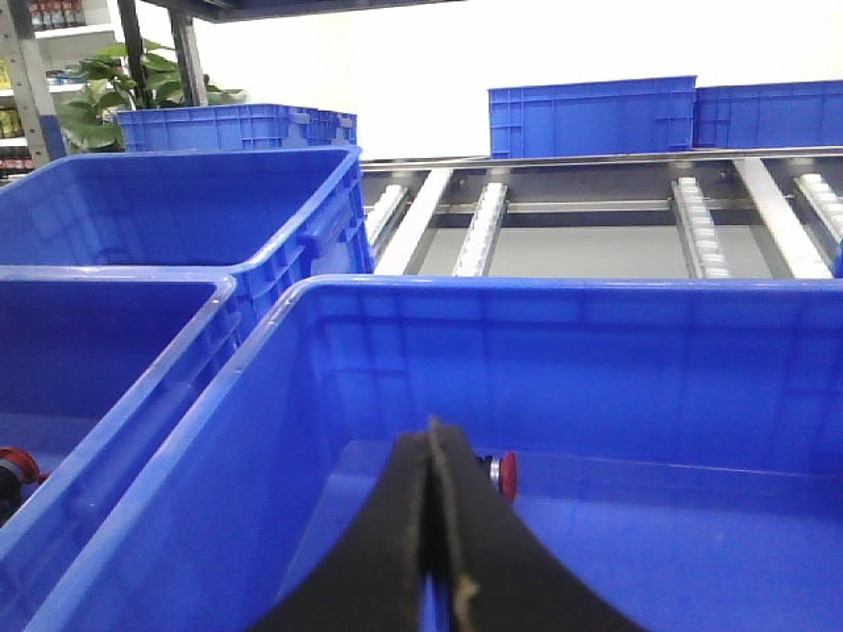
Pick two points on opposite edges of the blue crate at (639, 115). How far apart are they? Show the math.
Real size ≈ 42.1 cm
Edges: (490, 122), (694, 113)
Size in the image = sqrt((694 - 490)^2 + (122 - 113)^2) = 204 px
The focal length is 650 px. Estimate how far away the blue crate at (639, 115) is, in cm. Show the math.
Distance from the camera = focal length * real size / size in the image = 650 * 42.1 / 204 = 134.1 cm
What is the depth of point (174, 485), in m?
0.33
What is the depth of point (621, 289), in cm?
43.7
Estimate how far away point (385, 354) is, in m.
0.51
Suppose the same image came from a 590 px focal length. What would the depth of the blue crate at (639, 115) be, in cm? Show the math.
Distance from the camera = focal length * real size / size in the image = 590 * 42.1 / 204 = 121.8 cm
